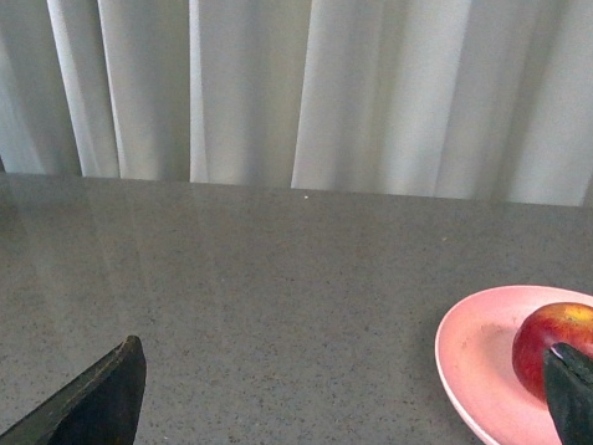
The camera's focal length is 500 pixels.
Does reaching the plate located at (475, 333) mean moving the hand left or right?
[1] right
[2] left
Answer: [1]
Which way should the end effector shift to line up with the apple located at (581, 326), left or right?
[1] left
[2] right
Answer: [2]
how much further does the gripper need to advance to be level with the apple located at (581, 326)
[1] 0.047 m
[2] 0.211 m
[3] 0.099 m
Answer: [2]
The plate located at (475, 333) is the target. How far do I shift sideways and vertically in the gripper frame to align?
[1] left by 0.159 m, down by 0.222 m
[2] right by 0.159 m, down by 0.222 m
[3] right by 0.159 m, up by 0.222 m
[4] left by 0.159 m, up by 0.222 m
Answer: [2]
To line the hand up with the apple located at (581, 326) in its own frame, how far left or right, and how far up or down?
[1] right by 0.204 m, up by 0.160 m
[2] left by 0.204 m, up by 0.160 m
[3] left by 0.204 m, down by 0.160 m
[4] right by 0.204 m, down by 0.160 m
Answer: [4]
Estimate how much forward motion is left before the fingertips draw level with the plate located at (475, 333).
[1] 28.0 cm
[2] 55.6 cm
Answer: [1]
